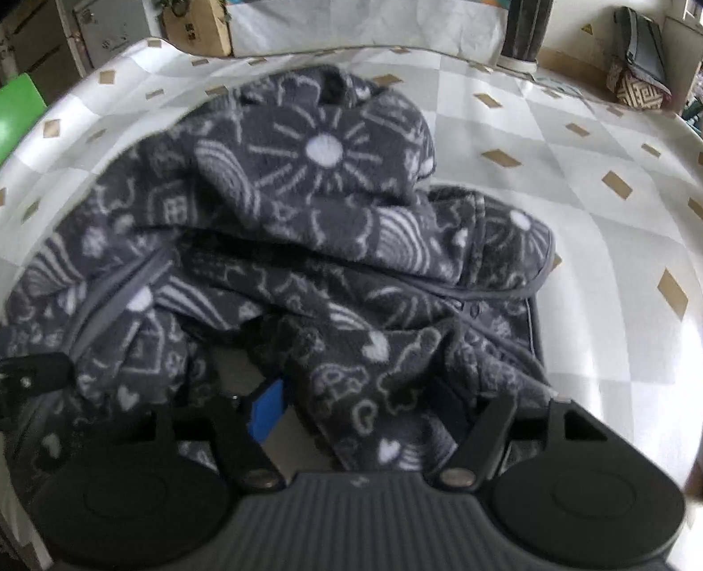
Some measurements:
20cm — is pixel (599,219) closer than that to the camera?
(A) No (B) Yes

A

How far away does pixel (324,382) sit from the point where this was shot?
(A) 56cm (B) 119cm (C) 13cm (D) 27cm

C

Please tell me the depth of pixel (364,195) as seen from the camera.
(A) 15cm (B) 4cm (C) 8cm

A

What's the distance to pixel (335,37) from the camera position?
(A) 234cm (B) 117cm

B

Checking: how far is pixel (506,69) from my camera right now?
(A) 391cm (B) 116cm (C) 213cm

B

